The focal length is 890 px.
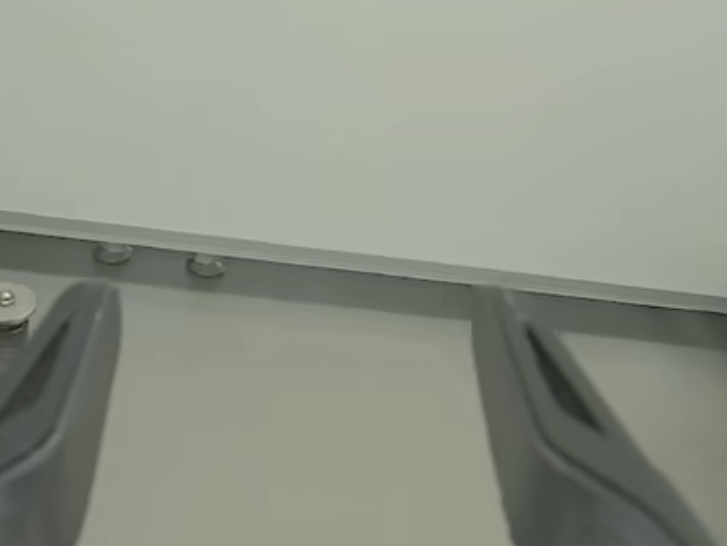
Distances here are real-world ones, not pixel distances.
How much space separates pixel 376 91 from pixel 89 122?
26.1cm

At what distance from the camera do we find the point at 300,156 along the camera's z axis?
2.727 ft

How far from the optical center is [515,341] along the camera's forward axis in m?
0.111

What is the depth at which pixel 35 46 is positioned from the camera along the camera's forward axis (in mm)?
747

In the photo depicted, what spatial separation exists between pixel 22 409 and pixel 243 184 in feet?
2.492

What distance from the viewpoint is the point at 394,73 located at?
31.35 inches

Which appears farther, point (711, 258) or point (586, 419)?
point (711, 258)

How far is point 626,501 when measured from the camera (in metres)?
0.089

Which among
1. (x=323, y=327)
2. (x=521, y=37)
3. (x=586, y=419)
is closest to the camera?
(x=586, y=419)

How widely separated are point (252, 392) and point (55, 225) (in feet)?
0.840

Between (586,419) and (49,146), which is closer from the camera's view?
(586,419)

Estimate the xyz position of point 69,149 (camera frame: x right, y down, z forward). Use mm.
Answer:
(-272, -115, 804)

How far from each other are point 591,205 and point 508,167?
3.84 inches

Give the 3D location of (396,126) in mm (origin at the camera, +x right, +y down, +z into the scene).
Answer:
(30, -134, 824)

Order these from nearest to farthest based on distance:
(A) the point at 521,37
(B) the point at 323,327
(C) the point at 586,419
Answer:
(C) the point at 586,419 → (A) the point at 521,37 → (B) the point at 323,327

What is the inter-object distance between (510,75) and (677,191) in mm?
215

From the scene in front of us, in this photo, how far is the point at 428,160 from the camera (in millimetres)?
847

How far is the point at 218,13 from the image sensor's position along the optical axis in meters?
0.751

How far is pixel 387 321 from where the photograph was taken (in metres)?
0.963

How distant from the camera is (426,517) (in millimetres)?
747

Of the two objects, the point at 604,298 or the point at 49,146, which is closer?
the point at 49,146

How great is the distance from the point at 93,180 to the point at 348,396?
1.054 feet

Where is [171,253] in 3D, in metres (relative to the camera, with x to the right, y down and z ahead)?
(-0.215, -0.023, 0.979)
